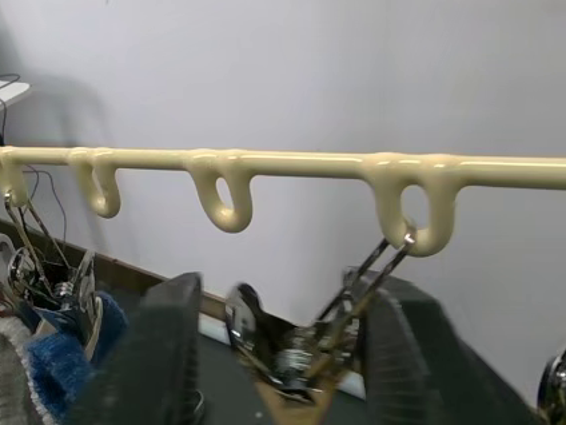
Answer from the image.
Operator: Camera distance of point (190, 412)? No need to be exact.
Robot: Maybe 7 centimetres.
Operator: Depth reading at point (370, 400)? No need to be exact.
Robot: The depth is 9 centimetres.
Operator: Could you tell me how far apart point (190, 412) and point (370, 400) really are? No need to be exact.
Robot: Around 3 centimetres, point to point.
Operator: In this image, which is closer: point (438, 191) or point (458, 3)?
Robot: That's point (438, 191).
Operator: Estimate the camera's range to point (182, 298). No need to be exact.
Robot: Estimated at 9 centimetres.
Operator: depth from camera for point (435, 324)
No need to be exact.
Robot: 8 centimetres.
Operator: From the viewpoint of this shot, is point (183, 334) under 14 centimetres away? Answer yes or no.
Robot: Yes
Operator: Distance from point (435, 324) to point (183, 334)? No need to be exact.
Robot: 4 centimetres or so.
